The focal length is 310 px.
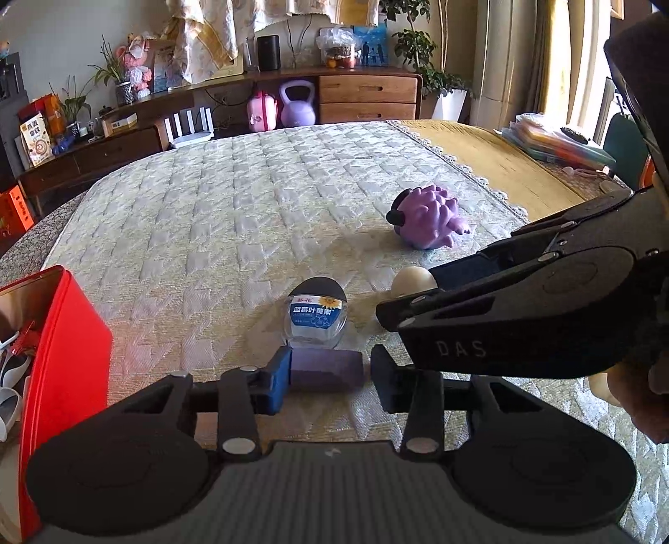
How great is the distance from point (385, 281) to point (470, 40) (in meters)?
1.87

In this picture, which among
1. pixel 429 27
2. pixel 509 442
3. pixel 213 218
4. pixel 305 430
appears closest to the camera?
pixel 509 442

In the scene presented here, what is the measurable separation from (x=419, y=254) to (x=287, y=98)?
1.46m

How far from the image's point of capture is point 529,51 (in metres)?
1.06

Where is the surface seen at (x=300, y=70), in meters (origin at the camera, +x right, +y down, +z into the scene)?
(-0.156, -1.073, 1.349)

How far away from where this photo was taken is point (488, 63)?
4.082 ft

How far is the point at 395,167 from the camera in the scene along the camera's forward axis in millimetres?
356

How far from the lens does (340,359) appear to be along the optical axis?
147 millimetres

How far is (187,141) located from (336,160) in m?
1.43

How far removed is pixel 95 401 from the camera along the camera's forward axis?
0.427ft

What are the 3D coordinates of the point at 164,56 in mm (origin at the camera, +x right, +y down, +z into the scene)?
(-945, -1256, 1247)

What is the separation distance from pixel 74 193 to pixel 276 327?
2224 mm

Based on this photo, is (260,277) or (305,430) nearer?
(305,430)

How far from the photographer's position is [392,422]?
14.2 cm

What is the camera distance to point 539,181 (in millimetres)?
355

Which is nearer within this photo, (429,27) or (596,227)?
(596,227)

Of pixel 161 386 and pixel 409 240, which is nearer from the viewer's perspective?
pixel 161 386

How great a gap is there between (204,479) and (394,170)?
14.08 inches

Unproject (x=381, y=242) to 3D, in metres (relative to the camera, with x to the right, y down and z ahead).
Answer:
(0.040, -0.029, 0.247)

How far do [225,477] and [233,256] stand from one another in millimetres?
204

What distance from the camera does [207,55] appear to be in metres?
1.25

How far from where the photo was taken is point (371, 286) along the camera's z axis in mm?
211

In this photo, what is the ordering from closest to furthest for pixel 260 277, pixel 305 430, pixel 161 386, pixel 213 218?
pixel 161 386 < pixel 305 430 < pixel 260 277 < pixel 213 218
